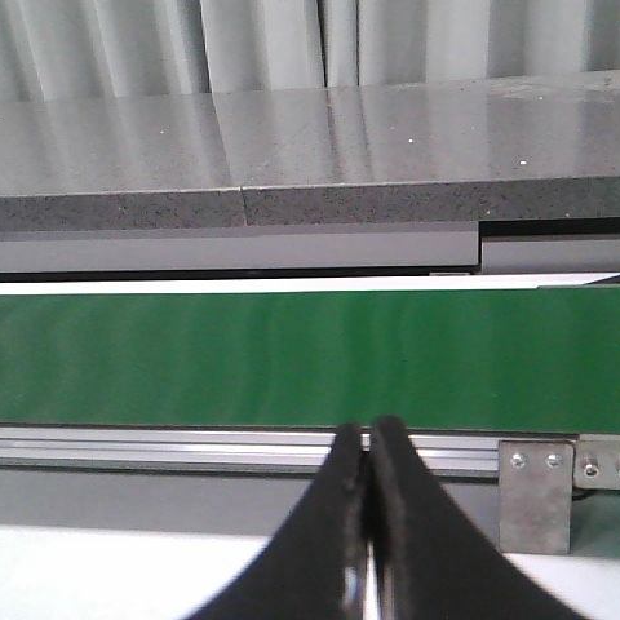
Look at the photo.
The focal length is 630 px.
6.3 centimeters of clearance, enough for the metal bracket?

yep

